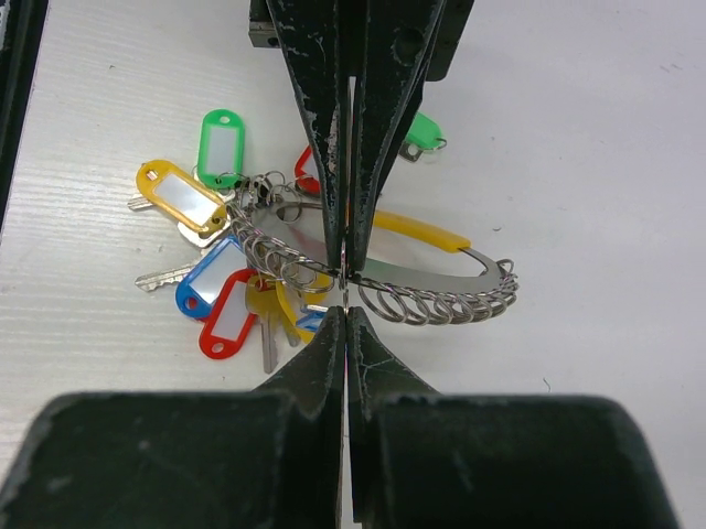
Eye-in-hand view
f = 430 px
Q: Depth of the spot at pixel (325, 168) from the viewer, in m? Number only.
A: 0.134
Q: Depth of the spot at pixel (257, 231) from the viewer, in m? Number only.
A: 0.183
Q: Depth of the spot at pixel (558, 369) from the viewer, in m? Number only.
A: 0.277
Q: Depth of the spot at pixel (354, 244) from the viewer, in m? Number only.
A: 0.149
Q: Depth of the spot at pixel (146, 351) from the viewer, in m? Number only.
A: 0.207
Q: Depth of the spot at pixel (688, 139) from the viewer, in m? Number only.
A: 0.353
Q: Report the depth value at the spot at pixel (499, 195). Answer in m. Number only.
A: 0.285
